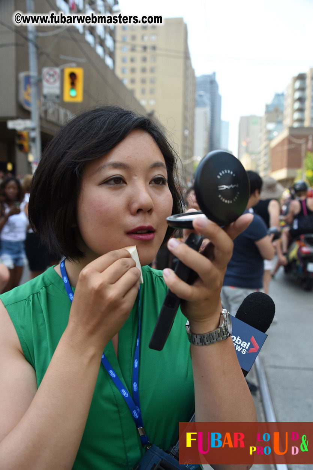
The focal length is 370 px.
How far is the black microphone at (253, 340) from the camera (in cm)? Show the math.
Edge pixels: (271, 298), (241, 369)
Physical size parallel to the image plane ≈ 27.4 cm
Size in the image = √((271 − 241)² + (369 − 298)²) = 77 px
Distance from the camera = focal length × physical size ÷ size in the image = 370 × 27.4 ÷ 77 = 131.7 cm
